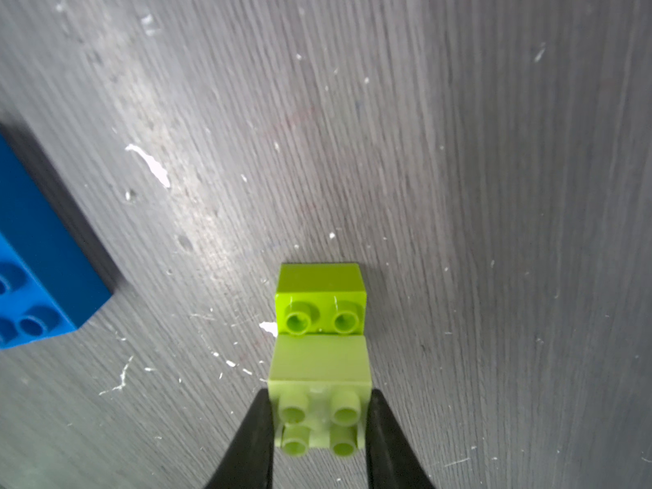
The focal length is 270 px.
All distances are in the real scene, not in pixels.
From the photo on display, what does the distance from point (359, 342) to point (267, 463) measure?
0.043 meters

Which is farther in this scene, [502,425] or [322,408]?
[502,425]

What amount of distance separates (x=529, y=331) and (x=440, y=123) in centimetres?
10.4

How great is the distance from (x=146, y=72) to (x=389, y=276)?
104 millimetres

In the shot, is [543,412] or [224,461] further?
[543,412]

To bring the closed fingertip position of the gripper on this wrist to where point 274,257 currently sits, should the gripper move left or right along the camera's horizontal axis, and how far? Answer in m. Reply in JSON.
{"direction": "left", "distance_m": 0.022}

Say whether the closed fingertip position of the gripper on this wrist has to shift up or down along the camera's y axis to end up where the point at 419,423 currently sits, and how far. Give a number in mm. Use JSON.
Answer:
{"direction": "down", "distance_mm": 43}

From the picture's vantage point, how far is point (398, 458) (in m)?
0.063

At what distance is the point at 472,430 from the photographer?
159 mm

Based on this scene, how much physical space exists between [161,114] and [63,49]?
2.8 cm

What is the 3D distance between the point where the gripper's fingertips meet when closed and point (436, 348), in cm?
6.3

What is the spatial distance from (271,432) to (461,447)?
0.143 m

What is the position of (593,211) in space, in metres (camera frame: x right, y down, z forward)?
(0.104, -0.012, 0.105)

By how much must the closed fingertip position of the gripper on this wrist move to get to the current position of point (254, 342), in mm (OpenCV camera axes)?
(-34, -9, 31)

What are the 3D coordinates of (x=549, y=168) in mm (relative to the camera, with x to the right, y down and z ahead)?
(80, -25, 97)

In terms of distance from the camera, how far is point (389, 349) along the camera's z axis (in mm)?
130

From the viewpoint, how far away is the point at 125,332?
0.395ft

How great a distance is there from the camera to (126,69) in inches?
3.20

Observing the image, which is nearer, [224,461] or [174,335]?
[224,461]

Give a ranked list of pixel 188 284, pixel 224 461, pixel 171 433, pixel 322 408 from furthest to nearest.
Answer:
pixel 171 433 > pixel 188 284 > pixel 322 408 > pixel 224 461

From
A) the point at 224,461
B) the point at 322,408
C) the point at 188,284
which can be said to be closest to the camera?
the point at 224,461

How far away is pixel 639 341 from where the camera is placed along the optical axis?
134 millimetres

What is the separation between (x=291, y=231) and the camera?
0.104m

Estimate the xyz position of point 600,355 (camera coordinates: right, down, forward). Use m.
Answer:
(0.140, 0.053, 0.137)

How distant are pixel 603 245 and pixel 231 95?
0.498ft

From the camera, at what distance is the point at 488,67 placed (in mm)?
84

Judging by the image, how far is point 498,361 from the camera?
0.447ft
